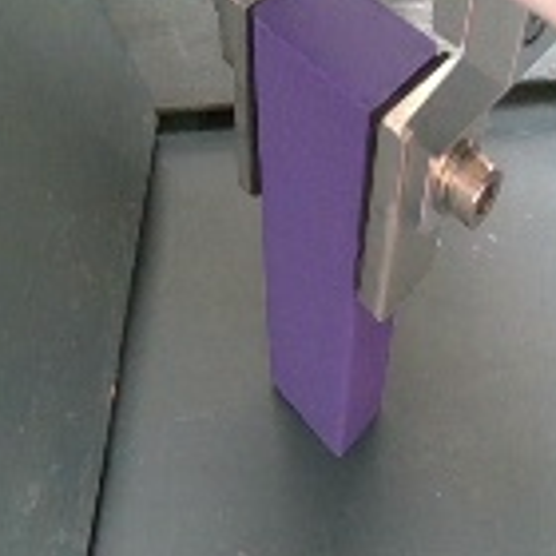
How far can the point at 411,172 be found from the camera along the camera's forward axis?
12.2cm

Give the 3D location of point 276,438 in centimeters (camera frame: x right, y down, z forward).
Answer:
(-0.1, 3.8, 19.3)

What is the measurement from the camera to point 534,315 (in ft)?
0.684

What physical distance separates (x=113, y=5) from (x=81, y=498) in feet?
0.525

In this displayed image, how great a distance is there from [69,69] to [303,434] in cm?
13.4

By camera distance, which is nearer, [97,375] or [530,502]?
[530,502]

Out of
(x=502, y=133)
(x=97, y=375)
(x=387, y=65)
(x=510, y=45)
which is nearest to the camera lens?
(x=510, y=45)

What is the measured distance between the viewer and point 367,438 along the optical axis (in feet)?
0.625

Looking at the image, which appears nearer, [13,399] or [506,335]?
[13,399]

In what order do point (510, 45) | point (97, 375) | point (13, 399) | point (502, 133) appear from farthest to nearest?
point (502, 133)
point (97, 375)
point (13, 399)
point (510, 45)

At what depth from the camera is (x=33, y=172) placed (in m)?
0.207

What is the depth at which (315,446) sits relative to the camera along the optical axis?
0.191 meters

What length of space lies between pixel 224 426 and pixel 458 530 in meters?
0.075

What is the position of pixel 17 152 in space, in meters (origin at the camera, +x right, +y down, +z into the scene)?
(-0.084, -0.030, 0.205)

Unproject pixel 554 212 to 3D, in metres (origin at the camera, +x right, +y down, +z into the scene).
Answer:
(0.103, -0.018, 0.231)

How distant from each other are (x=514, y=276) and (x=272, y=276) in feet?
0.300

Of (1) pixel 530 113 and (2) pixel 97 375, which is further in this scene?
(1) pixel 530 113

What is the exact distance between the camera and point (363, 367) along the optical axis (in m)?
0.178

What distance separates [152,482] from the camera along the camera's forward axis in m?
0.189

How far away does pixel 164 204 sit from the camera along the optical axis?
0.251 metres

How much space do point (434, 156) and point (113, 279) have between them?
0.129 metres

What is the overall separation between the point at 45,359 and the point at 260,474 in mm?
69

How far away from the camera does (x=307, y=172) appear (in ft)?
0.484
